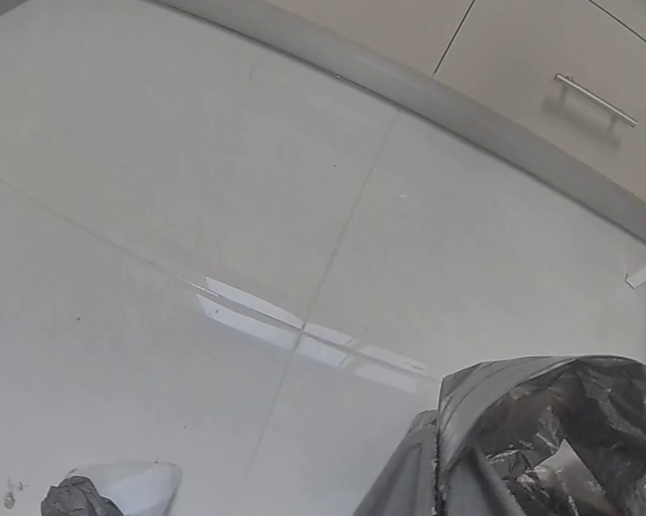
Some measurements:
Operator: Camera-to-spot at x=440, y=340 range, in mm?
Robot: ~435 mm
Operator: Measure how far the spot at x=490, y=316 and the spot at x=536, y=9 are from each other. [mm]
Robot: ~425 mm
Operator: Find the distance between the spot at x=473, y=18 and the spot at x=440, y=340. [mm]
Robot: ~437 mm
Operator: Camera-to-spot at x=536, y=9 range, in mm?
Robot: ~394 mm
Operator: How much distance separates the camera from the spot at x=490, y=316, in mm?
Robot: ~466 mm
